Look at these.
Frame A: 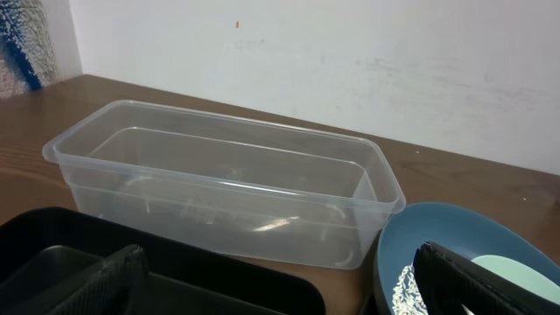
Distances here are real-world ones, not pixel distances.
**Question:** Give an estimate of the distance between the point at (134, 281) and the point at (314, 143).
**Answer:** My estimate is 28.9 cm.

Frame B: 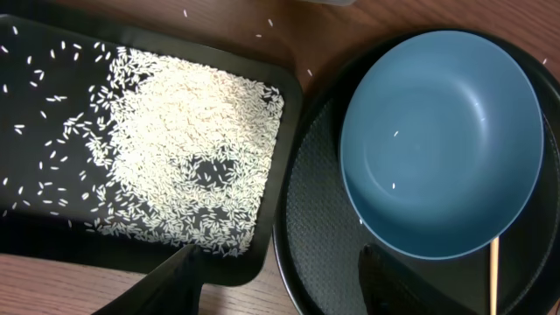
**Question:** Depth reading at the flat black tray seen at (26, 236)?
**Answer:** Maybe 23.3 cm.

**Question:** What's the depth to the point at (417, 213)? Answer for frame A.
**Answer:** Its depth is about 30.7 cm.

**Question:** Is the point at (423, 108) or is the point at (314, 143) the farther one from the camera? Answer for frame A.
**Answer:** The point at (423, 108) is further.

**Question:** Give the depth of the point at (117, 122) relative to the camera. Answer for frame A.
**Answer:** Approximately 33.6 cm.

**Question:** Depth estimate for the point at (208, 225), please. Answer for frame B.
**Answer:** It's 26.8 cm away.

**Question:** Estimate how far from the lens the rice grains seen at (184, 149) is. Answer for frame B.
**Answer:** About 25.9 cm.

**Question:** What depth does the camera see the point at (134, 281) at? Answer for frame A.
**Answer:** 8.8 cm.

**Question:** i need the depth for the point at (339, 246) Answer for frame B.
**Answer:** Close to 29.1 cm.

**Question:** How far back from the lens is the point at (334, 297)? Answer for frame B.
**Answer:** Somewhere near 29.4 cm.

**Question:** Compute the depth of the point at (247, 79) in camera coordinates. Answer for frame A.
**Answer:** Its depth is about 59.3 cm.

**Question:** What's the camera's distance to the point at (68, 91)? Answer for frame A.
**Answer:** The depth is 58.8 cm.

